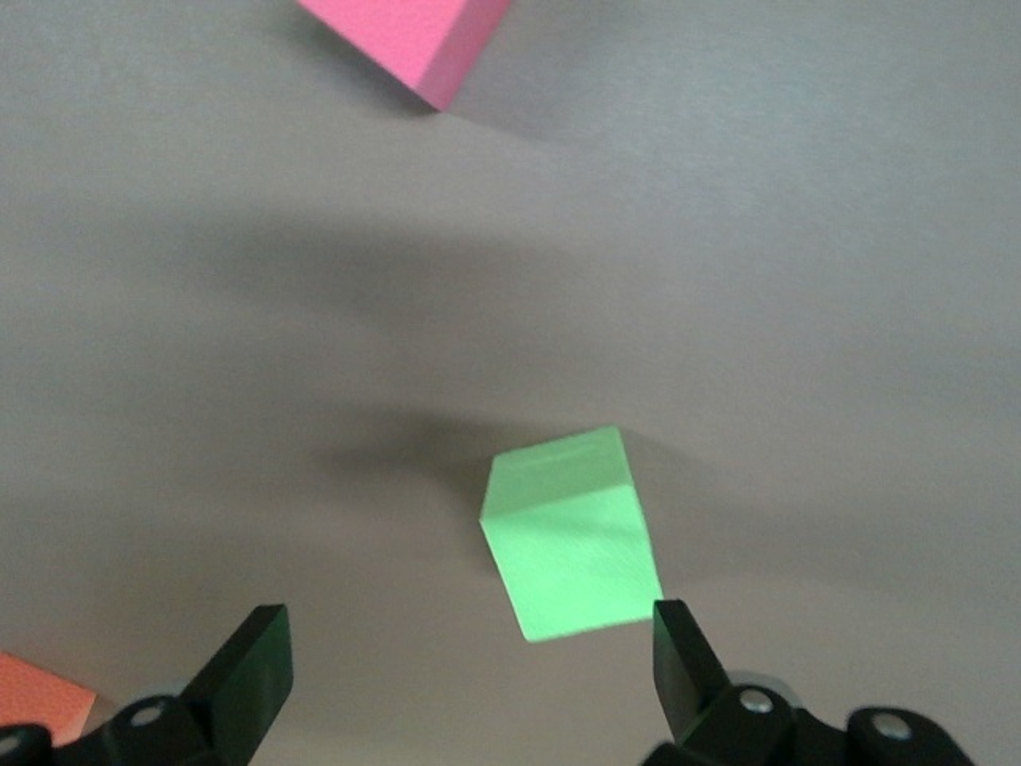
Which side of the frame, right or left, would you cut away to lose the orange cube at (32,694) while keeping the green block at (571,535)?
left
Starting above the orange cube at (32,694), does the gripper need to move right in the image to reach the green block at (571,535)?
yes
Which of the orange cube at (32,694) or the green block at (571,535) leaves more empty space between itself and the top of the image?
the orange cube
